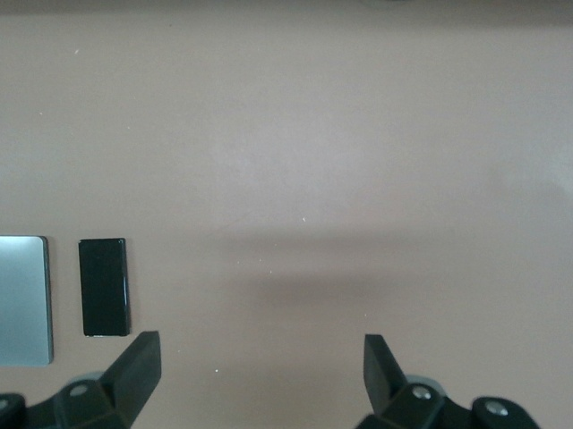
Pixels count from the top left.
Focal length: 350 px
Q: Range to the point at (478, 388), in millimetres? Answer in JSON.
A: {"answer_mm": 549}
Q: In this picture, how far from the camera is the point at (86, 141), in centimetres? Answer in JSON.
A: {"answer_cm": 53}
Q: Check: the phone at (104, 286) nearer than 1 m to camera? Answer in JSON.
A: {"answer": true}
